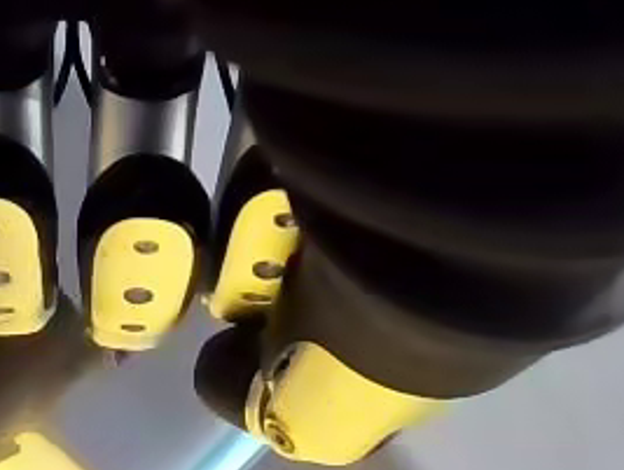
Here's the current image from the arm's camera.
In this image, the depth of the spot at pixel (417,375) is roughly 8.4 centimetres.
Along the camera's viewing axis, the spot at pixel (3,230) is 10.0 centimetres out.
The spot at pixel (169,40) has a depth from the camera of 9.1 centimetres.
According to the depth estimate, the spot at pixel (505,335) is 7.4 centimetres from the camera.
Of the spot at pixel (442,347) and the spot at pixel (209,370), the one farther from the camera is the spot at pixel (209,370).
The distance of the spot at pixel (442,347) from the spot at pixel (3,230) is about 6.5 centimetres.
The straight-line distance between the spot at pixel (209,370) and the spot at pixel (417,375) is 4.4 centimetres.
